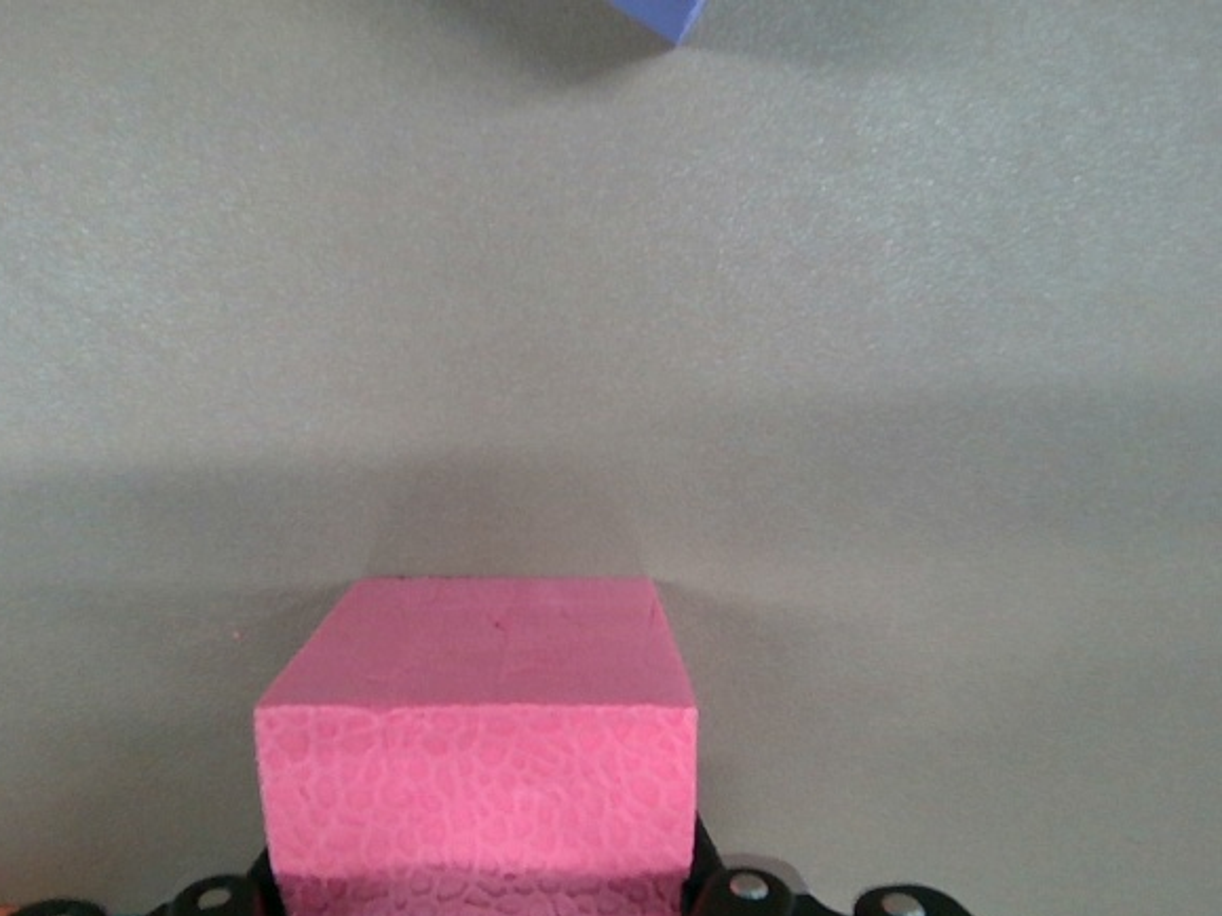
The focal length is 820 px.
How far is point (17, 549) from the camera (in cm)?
16.6
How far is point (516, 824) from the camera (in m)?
0.108
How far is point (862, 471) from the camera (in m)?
0.161
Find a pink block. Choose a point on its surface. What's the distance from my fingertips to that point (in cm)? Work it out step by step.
Where the fingertips would meet: pixel (497, 807), depth: about 16.4 cm
Pink block: pixel (478, 743), depth: about 10.7 cm
Forward = object depth - fingertip depth = 10.7 - 16.4 = -5.7 cm
Right of the fingertips: about 0.1 cm
Down from the fingertips: about -2.9 cm
Distance = sqrt(forward^2 + right^2 + down^2) = sqrt((-5.7)^2 + 0.1^2 + (-2.9)^2) = 6.4 cm
